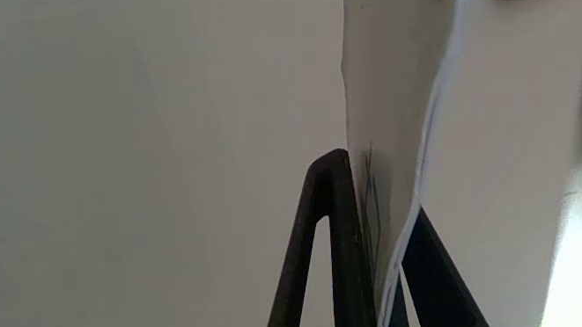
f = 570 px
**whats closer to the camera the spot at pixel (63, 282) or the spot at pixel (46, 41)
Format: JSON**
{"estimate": "spot at pixel (46, 41)"}

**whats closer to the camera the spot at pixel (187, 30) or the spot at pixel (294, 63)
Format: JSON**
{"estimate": "spot at pixel (187, 30)"}

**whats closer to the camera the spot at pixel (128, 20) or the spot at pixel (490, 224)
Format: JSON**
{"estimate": "spot at pixel (128, 20)"}

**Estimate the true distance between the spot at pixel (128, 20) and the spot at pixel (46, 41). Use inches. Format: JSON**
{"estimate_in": 1.2}

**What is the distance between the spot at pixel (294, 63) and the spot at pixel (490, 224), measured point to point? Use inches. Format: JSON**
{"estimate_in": 9.8}

